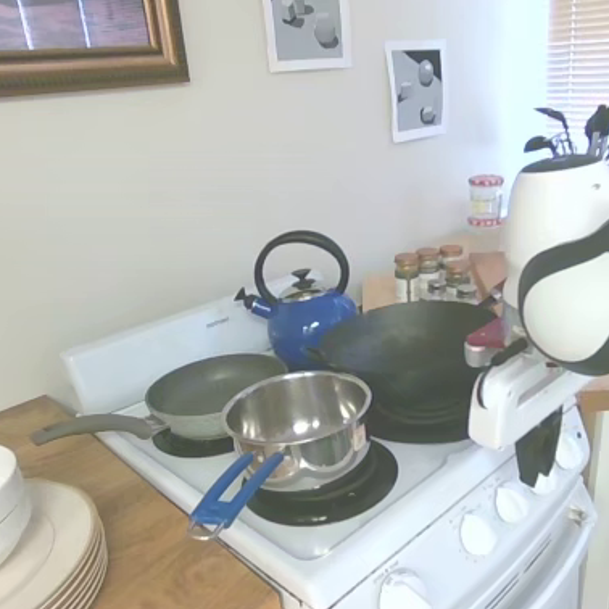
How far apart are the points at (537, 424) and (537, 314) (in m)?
0.22
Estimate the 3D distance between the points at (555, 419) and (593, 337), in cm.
25.7
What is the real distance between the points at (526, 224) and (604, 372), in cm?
15.1
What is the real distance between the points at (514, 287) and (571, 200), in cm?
9.7
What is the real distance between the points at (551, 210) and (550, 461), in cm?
30.0
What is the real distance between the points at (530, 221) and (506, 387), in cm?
14.7
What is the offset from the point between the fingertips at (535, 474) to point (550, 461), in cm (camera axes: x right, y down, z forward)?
1.3, -1.6, -1.0
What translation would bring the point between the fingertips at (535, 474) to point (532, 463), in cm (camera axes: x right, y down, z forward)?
-1.3, -2.0, -3.3
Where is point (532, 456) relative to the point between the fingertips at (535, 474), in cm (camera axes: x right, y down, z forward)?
-1.5, -2.8, -3.9
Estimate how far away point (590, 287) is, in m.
0.42
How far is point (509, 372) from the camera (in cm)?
57.6
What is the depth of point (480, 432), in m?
0.59
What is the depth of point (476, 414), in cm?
59.0
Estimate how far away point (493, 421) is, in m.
0.58
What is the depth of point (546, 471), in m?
0.70
